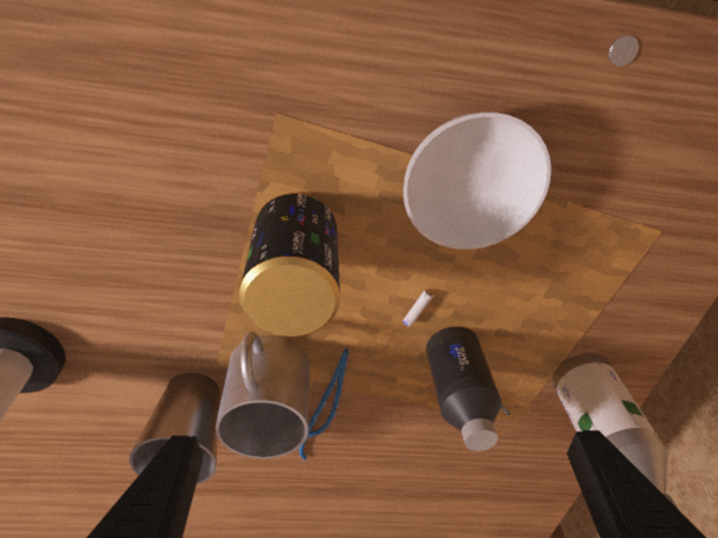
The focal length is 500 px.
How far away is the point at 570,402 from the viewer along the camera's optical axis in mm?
546

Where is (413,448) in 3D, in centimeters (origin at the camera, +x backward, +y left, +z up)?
(-65.4, -7.2, -23.7)

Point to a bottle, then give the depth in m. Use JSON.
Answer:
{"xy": [465, 386], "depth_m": 0.466}

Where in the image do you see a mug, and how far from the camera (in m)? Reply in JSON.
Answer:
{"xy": [268, 385], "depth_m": 0.469}

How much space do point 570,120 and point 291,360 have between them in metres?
0.34

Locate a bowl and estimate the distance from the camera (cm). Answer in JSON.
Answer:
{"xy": [476, 181], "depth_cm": 43.4}

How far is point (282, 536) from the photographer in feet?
2.49

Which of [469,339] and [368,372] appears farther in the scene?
[368,372]

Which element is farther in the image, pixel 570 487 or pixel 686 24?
pixel 570 487

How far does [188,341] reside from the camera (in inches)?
20.71

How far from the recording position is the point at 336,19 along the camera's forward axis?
0.36m

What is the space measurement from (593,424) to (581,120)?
11.99 inches

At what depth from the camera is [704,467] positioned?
0.75 metres

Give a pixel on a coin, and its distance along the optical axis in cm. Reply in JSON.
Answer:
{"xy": [623, 50], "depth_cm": 38.3}

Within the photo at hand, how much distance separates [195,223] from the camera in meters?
0.45

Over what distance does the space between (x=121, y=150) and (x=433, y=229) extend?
0.27 metres

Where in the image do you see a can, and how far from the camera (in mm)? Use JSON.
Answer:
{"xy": [292, 266], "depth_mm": 347}

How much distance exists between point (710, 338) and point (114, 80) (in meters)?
0.85

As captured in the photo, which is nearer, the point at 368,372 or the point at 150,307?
the point at 150,307

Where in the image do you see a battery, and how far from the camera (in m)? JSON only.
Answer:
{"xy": [418, 307], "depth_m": 0.504}

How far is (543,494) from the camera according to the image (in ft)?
2.41

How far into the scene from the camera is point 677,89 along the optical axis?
40.4 centimetres

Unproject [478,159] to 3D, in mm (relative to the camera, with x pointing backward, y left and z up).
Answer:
(-423, -102, 93)
